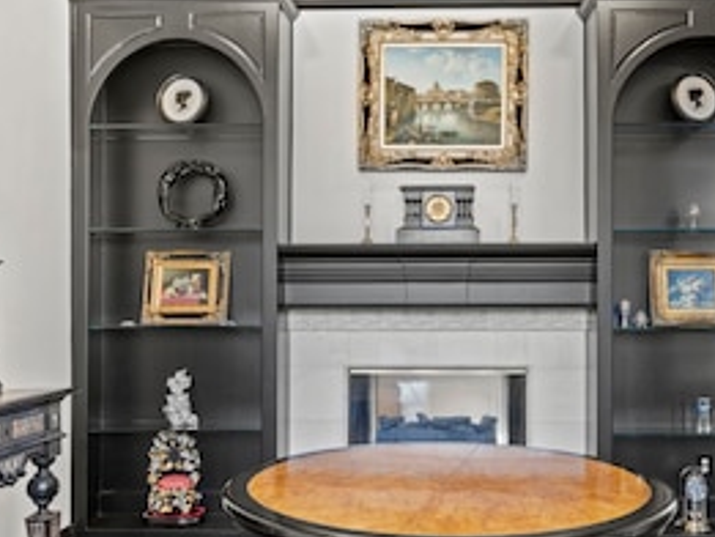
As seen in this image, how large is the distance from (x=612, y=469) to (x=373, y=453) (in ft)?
2.42

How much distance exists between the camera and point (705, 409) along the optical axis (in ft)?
13.6

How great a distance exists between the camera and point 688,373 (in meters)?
4.32

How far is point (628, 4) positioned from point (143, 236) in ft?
8.53

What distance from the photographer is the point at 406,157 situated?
4.51 meters

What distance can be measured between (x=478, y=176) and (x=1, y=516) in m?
2.65

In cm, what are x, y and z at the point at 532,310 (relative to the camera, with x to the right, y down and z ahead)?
(88, 21, 433)

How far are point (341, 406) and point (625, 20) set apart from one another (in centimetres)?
231

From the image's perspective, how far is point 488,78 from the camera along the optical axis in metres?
4.49

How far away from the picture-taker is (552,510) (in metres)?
1.98

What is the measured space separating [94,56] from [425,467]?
9.27 feet

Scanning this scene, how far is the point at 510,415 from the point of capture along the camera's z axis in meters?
4.36

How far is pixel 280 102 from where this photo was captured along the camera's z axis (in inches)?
170

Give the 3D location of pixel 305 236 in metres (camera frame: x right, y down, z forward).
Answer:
(-0.25, -0.16, 4.60)

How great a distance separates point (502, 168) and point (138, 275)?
6.25 ft

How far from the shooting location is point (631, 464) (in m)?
4.24

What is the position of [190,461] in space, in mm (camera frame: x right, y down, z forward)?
(-793, 936, 4324)

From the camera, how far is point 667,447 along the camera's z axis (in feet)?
13.9
